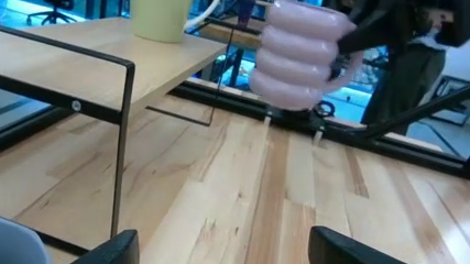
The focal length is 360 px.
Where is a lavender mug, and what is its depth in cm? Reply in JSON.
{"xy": [307, 28], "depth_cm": 35.8}
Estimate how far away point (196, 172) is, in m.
0.506
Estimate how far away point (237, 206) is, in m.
0.453
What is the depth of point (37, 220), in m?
0.355
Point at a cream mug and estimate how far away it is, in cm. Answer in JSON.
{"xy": [157, 23], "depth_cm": 48.4}
